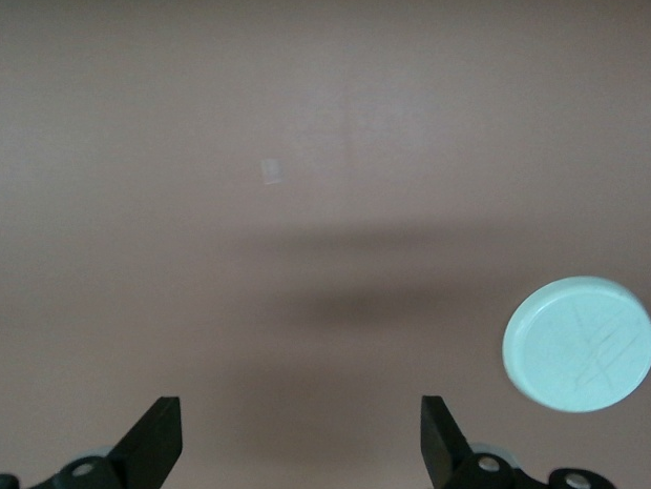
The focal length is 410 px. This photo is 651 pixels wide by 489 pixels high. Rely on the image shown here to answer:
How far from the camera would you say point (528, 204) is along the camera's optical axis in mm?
489

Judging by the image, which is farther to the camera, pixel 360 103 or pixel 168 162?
pixel 168 162

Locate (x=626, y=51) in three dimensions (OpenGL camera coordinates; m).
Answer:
(0.331, 0.213, -0.448)

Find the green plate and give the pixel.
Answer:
[581, 345]

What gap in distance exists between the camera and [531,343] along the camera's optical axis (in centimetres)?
50.0

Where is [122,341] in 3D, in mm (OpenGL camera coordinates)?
(-290, -138, -576)

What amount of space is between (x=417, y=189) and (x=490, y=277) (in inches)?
5.71

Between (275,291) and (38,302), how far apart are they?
347mm

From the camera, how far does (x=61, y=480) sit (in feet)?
0.328

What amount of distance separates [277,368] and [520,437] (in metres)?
0.348

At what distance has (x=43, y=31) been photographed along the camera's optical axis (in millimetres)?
501

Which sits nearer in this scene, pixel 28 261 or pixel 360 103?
pixel 360 103

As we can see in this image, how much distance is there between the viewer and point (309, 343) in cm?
55.0

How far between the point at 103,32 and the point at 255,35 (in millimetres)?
188

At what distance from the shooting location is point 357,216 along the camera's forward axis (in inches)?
20.08

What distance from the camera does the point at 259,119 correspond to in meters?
0.498

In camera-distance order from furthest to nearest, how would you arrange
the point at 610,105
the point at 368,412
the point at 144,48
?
the point at 368,412, the point at 144,48, the point at 610,105

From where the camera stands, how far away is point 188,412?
0.589m
